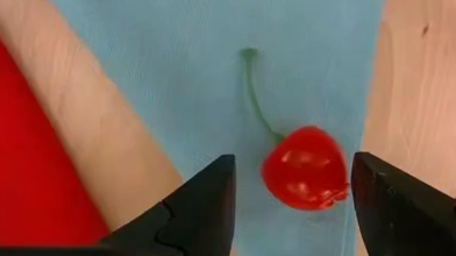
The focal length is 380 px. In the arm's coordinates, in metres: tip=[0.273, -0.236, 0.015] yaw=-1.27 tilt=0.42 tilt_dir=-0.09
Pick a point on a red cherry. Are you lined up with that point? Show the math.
Red cherry: at (303, 170)
Spot straight below the gripper: (286, 170)
Error right in the image ≈ 0.003 m
Error up in the image ≈ 0.001 m
Image right, in the arm's axes = (cos(yaw), sin(yaw)) = (cos(-1.27), sin(-1.27)) = (0.296, -0.955)
Image up, in the arm's axes = (-sin(yaw), cos(yaw)) = (0.955, 0.296)
Move = error right × image right + error up × image up = 0.003 × (0.296, -0.955) + 0.001 × (0.955, 0.296) = (0.002, -0.003) m
New position = tip + move = (0.273, -0.236) + (0.002, -0.003) = (0.275, -0.239) m
Distance to move = √(0.002² + (-0.003)²) = 0.004 m
Lined up (within 0.02 m)? 0.004 < 0.02, so yes
